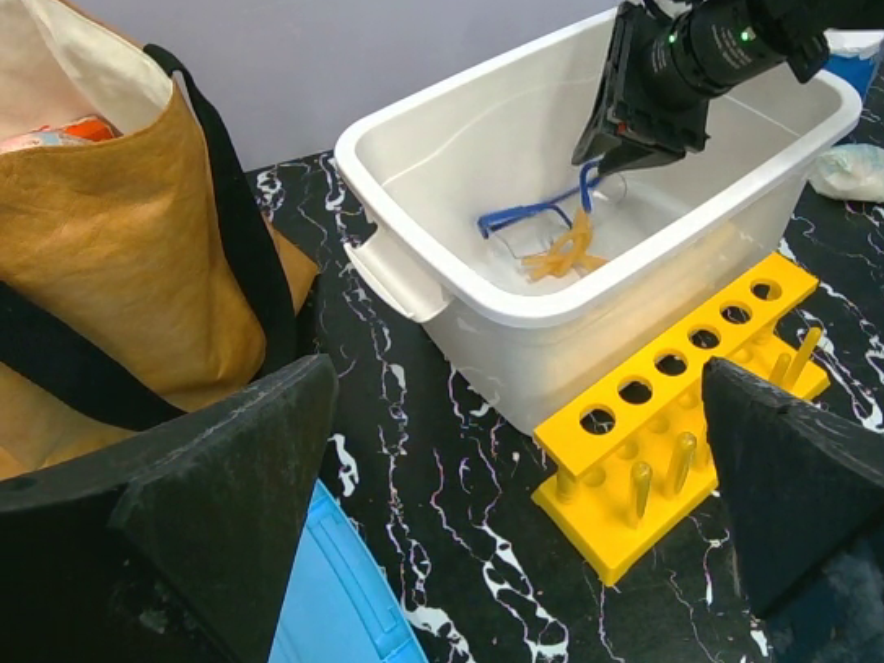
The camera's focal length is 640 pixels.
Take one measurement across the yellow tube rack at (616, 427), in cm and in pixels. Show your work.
Real span ~ 24.3 cm
Opposite edges: (556, 523), (816, 282)
Span in the image = sqrt((816 - 556)**2 + (523 - 282)**2) = 355 px
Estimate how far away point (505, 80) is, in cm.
50.1
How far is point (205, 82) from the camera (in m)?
0.630
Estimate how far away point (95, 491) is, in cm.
6.9
